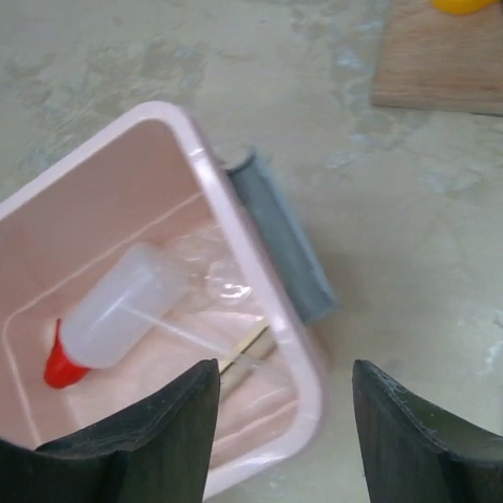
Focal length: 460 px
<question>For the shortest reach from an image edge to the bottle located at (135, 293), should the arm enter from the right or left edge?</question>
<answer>left</answer>
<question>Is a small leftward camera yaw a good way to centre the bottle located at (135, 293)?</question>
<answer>yes</answer>
